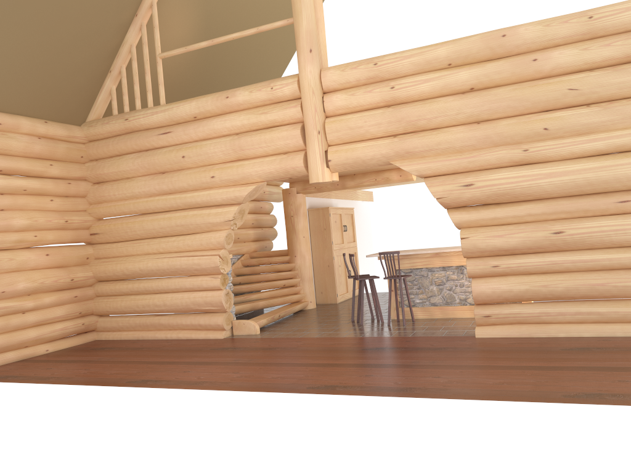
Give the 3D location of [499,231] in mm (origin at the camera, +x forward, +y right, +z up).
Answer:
(7982, 2687, 68)

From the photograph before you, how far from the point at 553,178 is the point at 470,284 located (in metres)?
2.85

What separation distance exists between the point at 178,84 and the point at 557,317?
31.5 ft

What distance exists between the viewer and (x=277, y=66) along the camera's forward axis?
15614 mm

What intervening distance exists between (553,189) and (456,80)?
7.06 ft

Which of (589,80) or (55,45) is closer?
(589,80)

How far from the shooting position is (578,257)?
758 cm

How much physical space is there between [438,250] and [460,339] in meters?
2.23

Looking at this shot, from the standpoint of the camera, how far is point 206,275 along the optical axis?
1022cm

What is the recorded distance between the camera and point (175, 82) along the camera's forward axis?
12.7 meters

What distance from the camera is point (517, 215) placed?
7.96 metres

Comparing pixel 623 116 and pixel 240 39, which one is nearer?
pixel 623 116

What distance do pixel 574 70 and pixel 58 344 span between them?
9.93 meters

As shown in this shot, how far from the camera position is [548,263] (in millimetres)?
7731

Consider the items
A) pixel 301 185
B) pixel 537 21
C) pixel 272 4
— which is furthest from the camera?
pixel 272 4

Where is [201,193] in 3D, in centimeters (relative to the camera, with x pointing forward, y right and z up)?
(1011, -211, 79)

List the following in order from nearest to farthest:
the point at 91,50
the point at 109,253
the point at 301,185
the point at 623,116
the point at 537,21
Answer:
the point at 623,116 → the point at 537,21 → the point at 91,50 → the point at 109,253 → the point at 301,185

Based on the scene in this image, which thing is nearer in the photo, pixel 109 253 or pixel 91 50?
pixel 91 50

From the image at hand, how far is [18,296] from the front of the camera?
31.9 ft

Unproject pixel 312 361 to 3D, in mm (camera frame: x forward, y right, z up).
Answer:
(7478, -38, -1716)

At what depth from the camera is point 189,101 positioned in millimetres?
10149

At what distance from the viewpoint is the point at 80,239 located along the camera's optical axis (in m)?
11.1

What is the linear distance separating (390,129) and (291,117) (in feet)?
5.88
